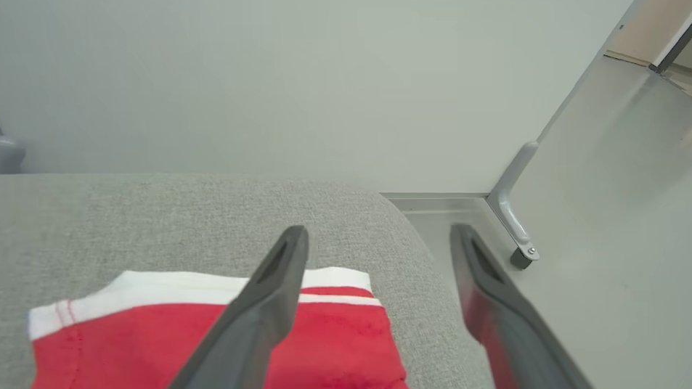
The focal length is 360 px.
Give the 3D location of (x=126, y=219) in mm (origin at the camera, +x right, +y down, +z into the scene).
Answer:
(-140, 16, 232)

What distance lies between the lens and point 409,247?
11.99 inches

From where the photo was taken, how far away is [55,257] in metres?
0.20

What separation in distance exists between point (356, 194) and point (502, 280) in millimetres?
259

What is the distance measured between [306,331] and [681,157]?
2.42 m

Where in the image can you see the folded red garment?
[117,382]

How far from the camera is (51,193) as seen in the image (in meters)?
0.23

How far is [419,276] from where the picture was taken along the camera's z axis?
0.28 meters

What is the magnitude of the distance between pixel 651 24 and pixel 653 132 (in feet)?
6.26

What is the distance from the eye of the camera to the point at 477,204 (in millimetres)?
964

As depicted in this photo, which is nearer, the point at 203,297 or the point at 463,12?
the point at 203,297

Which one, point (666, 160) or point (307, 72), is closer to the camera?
point (307, 72)

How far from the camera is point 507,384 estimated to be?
0.07m

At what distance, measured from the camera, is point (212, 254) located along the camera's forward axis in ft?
0.75

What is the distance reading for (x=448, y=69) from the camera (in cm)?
61.7

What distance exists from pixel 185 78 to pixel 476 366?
20.13 inches

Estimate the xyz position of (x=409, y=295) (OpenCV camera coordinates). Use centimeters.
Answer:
(4.6, 7.4, 25.7)

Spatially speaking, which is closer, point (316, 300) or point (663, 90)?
point (316, 300)
